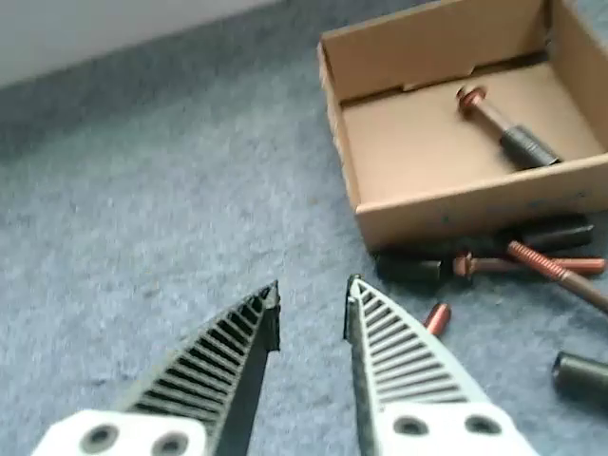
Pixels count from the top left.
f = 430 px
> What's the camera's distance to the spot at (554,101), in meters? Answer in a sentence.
In camera coordinates, the spot at (554,101) has a depth of 0.279 m.
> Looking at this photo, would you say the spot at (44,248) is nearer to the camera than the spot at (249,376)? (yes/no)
No
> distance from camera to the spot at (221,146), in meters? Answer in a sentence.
The camera's distance to the spot at (221,146) comes out to 0.342 m.
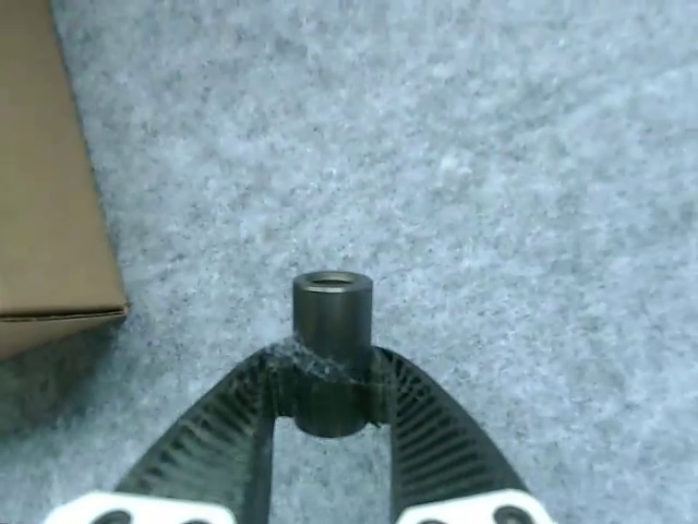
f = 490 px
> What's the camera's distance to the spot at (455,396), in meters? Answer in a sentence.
In camera coordinates, the spot at (455,396) has a depth of 0.143 m.
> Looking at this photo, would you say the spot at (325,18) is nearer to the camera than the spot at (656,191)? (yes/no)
No
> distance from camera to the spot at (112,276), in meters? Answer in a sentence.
The camera's distance to the spot at (112,276) comes out to 0.163 m.
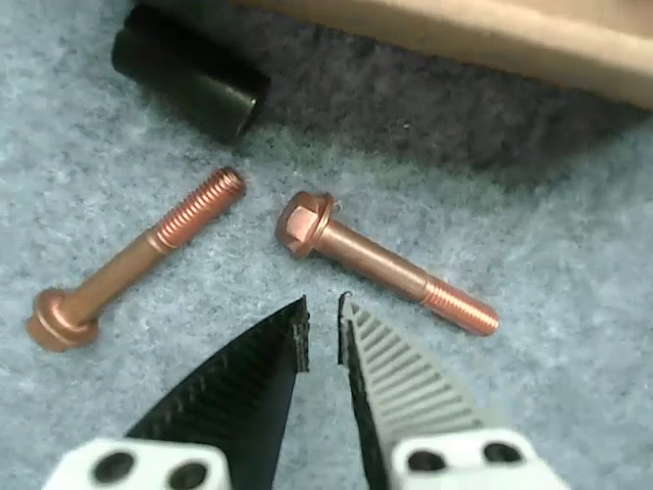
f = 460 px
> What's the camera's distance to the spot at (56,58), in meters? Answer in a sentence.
In camera coordinates, the spot at (56,58) has a depth of 0.121 m.
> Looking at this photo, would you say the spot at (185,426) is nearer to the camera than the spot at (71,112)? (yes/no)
Yes
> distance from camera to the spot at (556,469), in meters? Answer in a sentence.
The camera's distance to the spot at (556,469) comes out to 0.170 m.
